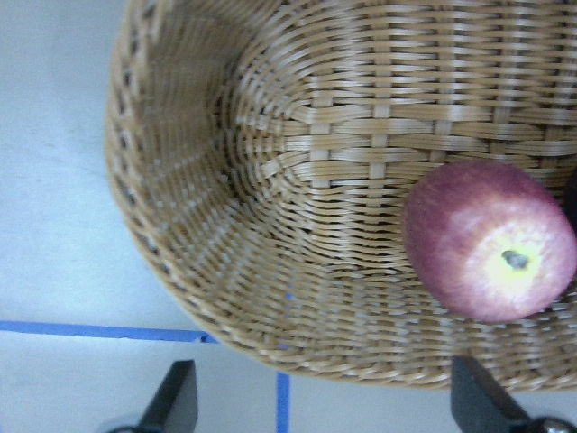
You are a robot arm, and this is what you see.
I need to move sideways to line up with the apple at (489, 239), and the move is 7.5 cm to the right.
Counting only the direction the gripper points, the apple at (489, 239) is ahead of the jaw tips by 2.7 cm.
